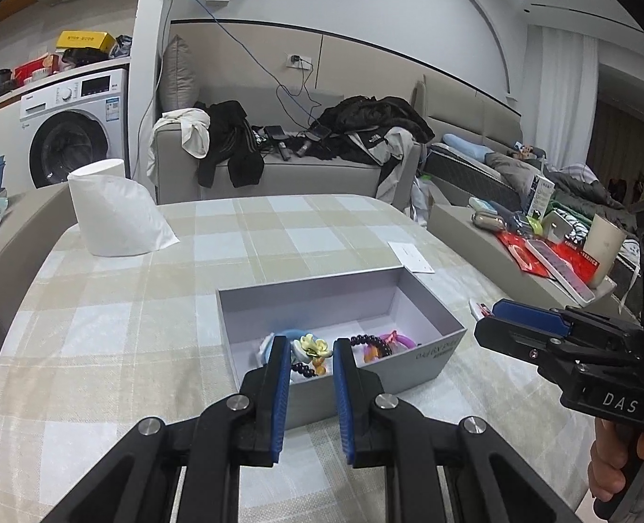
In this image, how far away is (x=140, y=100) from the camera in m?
0.978

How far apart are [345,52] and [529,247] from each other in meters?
1.918

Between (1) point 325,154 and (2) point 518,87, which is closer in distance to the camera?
(1) point 325,154

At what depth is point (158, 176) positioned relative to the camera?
1028 millimetres

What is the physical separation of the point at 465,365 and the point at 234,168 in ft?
3.710

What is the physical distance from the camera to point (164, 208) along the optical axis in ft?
1.563

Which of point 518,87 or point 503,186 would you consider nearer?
point 503,186

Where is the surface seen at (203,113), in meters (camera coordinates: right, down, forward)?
(-0.496, -0.645, 1.054)

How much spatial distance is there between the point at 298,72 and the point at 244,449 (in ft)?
6.683

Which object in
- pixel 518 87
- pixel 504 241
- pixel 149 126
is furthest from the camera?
pixel 518 87

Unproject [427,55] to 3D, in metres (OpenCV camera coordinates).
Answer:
(0.885, -1.710, 1.832)

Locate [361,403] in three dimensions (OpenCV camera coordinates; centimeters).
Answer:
(1.2, 4.1, 7.7)

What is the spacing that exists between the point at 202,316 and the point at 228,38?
6.076 feet

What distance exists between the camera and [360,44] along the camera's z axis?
1649 mm

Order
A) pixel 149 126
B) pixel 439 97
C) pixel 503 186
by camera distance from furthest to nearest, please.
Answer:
pixel 439 97 → pixel 503 186 → pixel 149 126

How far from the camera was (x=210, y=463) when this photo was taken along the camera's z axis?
1.99 inches

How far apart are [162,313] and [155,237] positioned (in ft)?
0.486

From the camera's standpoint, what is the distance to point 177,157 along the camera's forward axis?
1008 mm

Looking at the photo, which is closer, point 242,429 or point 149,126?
point 242,429

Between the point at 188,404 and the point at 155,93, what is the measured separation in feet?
4.597

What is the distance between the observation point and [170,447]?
58 mm

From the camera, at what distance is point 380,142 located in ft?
4.616

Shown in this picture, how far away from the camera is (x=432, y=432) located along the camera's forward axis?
66 mm
